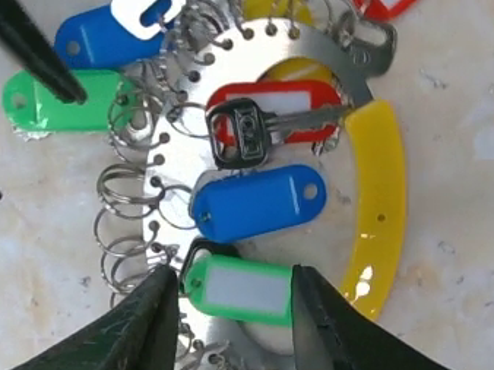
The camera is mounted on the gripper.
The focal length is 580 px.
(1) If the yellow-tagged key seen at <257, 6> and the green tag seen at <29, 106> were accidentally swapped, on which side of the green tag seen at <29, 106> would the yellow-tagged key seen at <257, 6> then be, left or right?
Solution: left
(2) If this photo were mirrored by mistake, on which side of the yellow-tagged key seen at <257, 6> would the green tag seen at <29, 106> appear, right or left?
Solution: right
